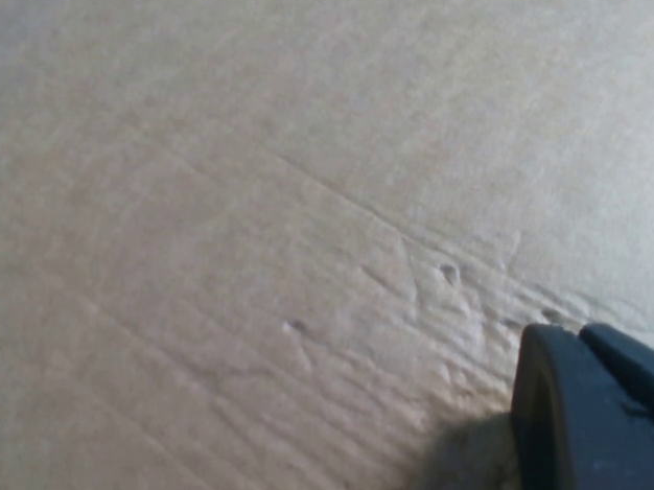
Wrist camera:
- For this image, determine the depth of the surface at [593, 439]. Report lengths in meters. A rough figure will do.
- 0.08 meters
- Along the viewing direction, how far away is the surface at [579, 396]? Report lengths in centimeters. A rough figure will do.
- 9 centimeters
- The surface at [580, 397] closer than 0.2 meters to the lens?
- yes
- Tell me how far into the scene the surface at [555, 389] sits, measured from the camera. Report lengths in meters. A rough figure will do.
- 0.09 meters
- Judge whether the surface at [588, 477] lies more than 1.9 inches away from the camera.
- yes
